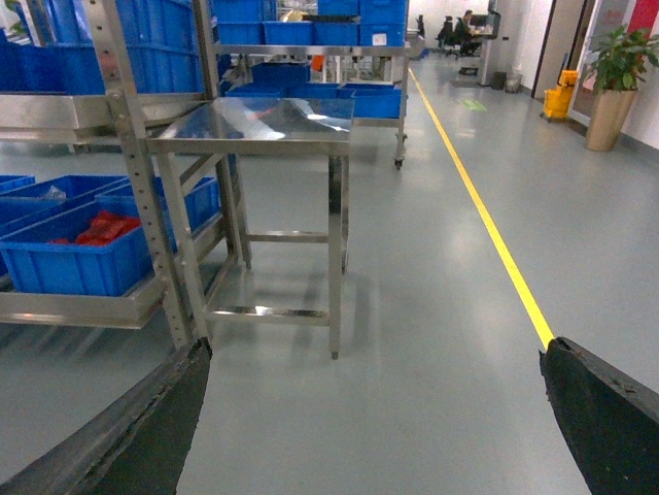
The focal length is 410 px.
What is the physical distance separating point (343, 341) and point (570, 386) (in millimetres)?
1483

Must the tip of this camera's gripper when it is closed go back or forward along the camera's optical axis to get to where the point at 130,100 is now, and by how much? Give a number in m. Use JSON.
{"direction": "forward", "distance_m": 0.905}

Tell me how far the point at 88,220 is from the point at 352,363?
1.09m

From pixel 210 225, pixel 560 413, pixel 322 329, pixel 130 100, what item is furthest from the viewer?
pixel 210 225

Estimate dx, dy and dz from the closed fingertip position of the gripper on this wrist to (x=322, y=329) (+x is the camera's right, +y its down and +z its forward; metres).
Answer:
(-0.059, 0.258, 1.502)

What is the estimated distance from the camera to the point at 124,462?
6.5 centimetres

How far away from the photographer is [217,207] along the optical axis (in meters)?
1.98

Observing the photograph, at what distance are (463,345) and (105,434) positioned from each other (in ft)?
5.16

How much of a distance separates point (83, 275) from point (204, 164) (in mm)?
491

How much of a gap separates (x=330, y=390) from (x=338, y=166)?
2.358 ft

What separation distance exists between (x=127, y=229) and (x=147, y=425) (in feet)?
5.18

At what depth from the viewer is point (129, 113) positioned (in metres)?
1.01

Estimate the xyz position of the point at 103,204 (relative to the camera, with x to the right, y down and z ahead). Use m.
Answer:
(-0.881, -0.199, 1.563)

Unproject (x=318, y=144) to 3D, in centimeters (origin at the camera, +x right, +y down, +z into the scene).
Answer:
(-4.4, -28.8, 106.0)

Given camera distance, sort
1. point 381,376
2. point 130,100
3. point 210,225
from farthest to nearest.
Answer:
point 210,225 → point 381,376 → point 130,100

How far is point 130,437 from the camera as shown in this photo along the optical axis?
0.220 ft

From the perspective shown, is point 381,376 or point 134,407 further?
point 381,376

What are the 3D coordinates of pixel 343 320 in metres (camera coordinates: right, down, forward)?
(0.030, 0.252, 1.649)

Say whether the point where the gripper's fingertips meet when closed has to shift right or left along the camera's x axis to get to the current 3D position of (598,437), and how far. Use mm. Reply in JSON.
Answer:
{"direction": "right", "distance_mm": 44}

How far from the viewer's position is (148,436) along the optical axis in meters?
0.07

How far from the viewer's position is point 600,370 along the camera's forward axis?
88 millimetres

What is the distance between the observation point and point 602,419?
81 millimetres

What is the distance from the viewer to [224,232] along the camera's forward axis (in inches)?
74.91

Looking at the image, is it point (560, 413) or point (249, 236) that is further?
point (249, 236)

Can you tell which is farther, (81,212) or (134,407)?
(81,212)

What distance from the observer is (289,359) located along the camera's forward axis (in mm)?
1462

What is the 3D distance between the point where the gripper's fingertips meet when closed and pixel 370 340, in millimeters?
1477
